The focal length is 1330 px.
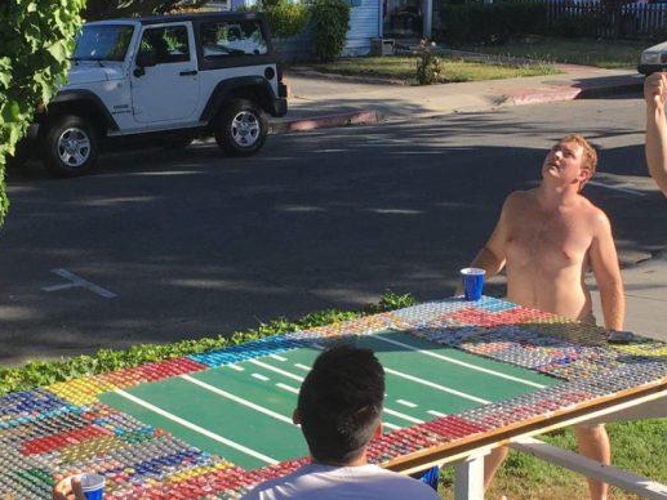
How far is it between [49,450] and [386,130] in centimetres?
1692

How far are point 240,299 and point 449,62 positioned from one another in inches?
792

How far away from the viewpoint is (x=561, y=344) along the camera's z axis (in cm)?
496

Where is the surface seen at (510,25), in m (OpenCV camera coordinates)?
(4.58, -5.83, 34.59)

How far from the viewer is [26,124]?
279 inches

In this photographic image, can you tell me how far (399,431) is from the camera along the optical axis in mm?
3925

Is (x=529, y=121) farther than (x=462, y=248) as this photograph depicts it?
Yes

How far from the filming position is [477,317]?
17.5 feet

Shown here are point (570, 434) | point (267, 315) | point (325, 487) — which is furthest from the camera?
point (267, 315)

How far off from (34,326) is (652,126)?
5.42m

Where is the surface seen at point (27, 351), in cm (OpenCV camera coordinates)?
(-210, 69, 907)

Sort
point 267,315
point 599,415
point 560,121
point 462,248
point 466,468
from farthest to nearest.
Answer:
point 560,121, point 462,248, point 267,315, point 466,468, point 599,415

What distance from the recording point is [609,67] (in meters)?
29.1

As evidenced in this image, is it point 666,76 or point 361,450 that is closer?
point 361,450

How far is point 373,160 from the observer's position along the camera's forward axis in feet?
56.8

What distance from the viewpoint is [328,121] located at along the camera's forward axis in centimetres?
2141

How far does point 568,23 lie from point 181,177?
71.8 ft

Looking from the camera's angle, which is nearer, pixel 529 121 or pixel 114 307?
pixel 114 307

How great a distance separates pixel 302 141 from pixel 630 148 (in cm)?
468

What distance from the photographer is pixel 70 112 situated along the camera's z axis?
15809mm

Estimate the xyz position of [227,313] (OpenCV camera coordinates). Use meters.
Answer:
(-0.79, 0.48, 9.88)

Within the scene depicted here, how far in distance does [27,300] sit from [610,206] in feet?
21.5

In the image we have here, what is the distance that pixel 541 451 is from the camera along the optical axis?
5534 millimetres
